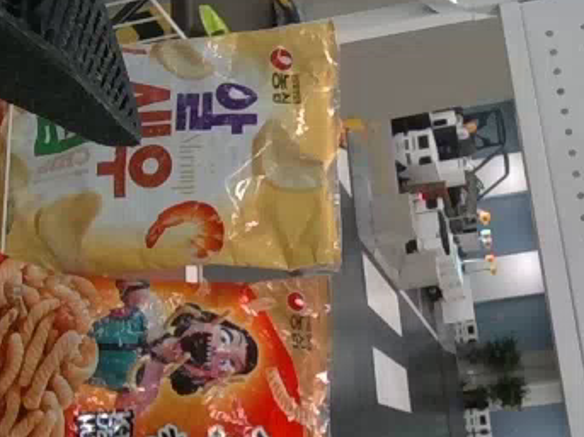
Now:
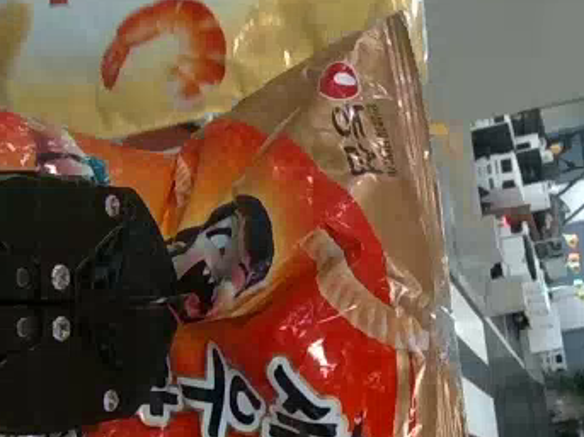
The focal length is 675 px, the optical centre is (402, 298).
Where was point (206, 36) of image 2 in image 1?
[213, 224]
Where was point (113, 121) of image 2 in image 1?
[150, 265]
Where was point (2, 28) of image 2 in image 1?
[82, 208]
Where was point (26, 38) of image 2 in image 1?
[97, 215]
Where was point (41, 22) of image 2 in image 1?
[108, 207]
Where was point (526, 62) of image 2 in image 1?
[440, 69]
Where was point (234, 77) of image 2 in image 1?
[228, 249]
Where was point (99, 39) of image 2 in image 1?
[145, 220]
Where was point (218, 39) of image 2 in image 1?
[220, 227]
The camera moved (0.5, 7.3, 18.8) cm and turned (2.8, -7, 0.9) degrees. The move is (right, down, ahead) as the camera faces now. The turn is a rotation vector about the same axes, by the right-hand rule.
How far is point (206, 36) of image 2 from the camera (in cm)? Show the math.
Same point in image 1: (213, 224)
Lens distortion: small
With the camera's turn undone = (213, 224) rotated by (-2.8, 7, -0.9) degrees = (299, 261)
Parallax in y = 261 − 36 = 225 px
Pixels from centre = 261 − 298 = -37 px
Depth = (focal length × move down − pixels from centre × move ahead) ÷ parallax = (675 × 7.3 − (-37) × 18.8) ÷ 225 = (4927.5 − (-695.6)) ÷ 225 = 5623.1 ÷ 225 = 25.0 cm
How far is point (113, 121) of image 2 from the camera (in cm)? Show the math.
Same point in image 1: (150, 265)
Lens distortion: small
With the camera's turn undone = (150, 265) rotated by (-2.8, 7, -0.9) degrees = (240, 302)
Parallax in y = 302 − 121 = 181 px
Pixels from centre = 302 − 298 = 4 px
Depth = (focal length × move down − pixels from centre × move ahead) ÷ parallax = (675 × 7.3 − 4 × 18.8) ÷ 181 = (4927.5 − 75.2) ÷ 181 = 4852.3 ÷ 181 = 26.8 cm
